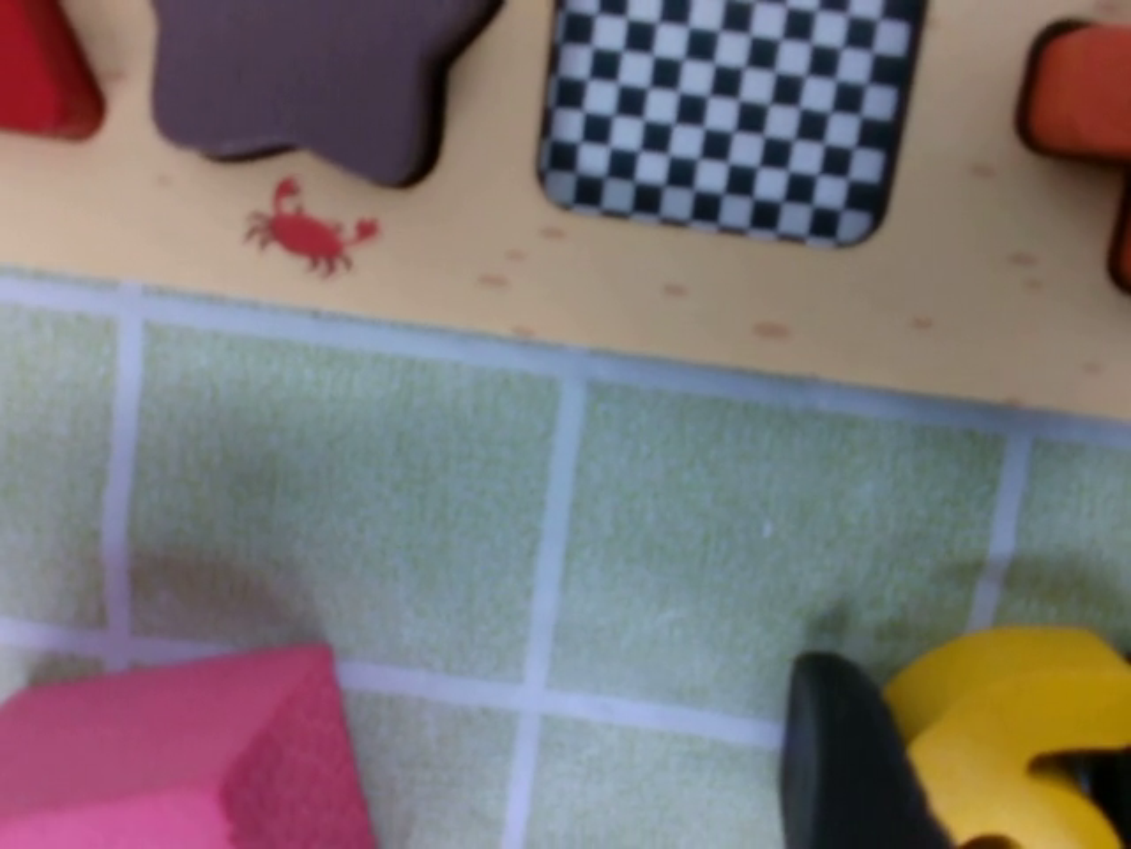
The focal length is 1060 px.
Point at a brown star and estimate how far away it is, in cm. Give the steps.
Position in the image: (331, 78)
Endpoints: (154, 92), (442, 92)
Size in pixels = 442 - 154 = 288 px
True size ≈ 2.8 cm
Depth = focal length * true size / size in pixels = 1060 * 2.8 / 288 = 10.3 cm
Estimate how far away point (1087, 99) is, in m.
0.100
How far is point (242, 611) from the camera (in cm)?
13.1
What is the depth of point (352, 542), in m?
0.129
